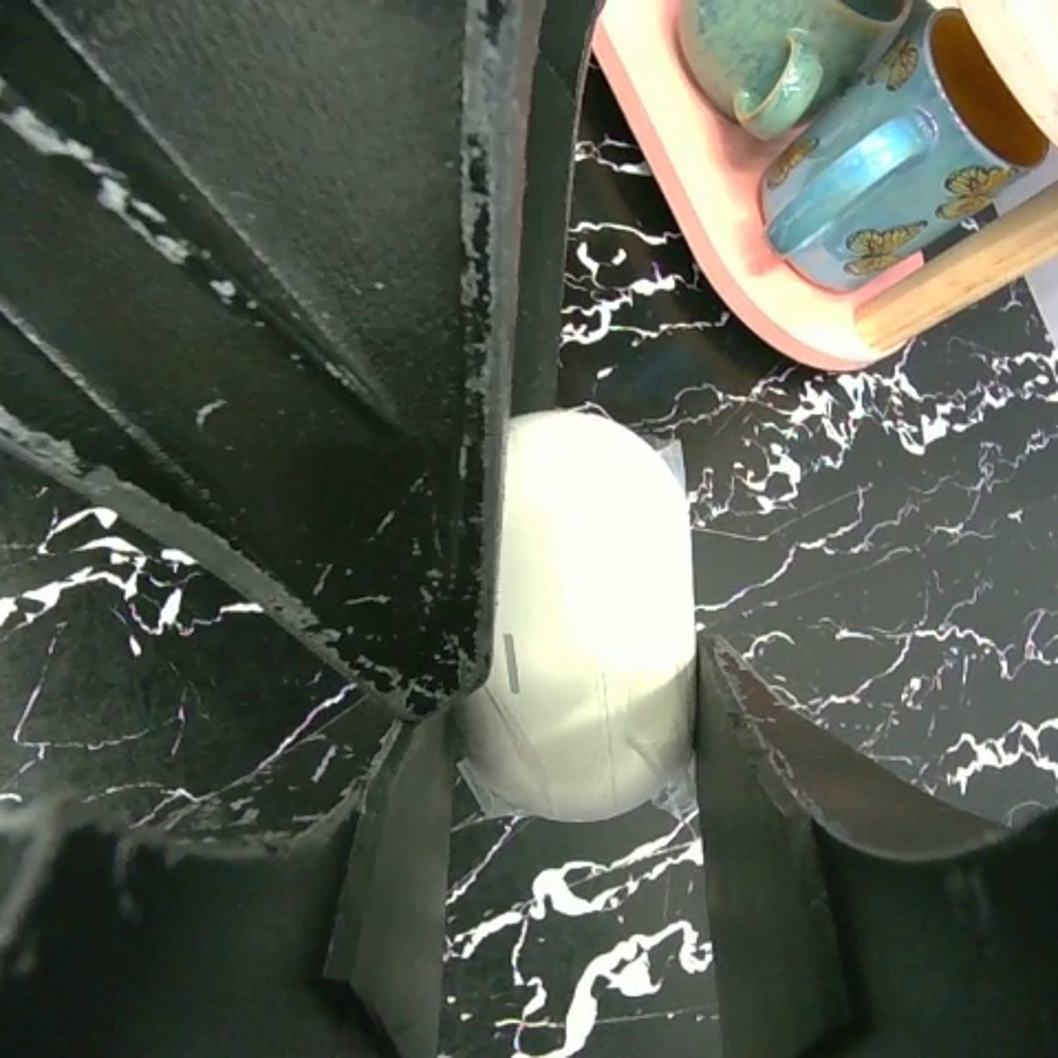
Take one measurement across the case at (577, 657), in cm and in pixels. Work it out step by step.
Real span ~ 6.3 cm
Opposite edges: (574, 821), (582, 413)
Span in pixels = sqrt((582 - 574)**2 + (821 - 413)**2) = 408 px
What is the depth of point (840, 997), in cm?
6.1
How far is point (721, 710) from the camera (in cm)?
10.6
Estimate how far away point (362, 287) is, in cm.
7.1
